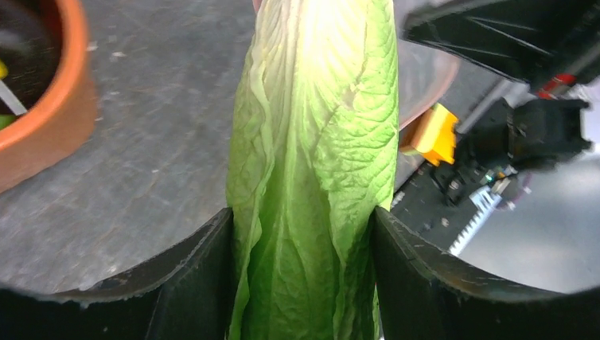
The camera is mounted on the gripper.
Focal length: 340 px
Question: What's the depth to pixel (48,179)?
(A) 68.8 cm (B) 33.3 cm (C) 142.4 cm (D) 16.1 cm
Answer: (B) 33.3 cm

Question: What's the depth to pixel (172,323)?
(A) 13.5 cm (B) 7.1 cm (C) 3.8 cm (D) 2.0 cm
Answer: (B) 7.1 cm

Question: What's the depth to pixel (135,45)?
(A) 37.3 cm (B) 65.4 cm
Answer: (A) 37.3 cm

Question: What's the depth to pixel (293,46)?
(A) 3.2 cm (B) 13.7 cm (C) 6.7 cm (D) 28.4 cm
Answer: (B) 13.7 cm

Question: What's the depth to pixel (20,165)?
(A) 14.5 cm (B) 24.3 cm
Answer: (B) 24.3 cm

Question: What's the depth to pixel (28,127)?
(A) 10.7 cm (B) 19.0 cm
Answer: (B) 19.0 cm

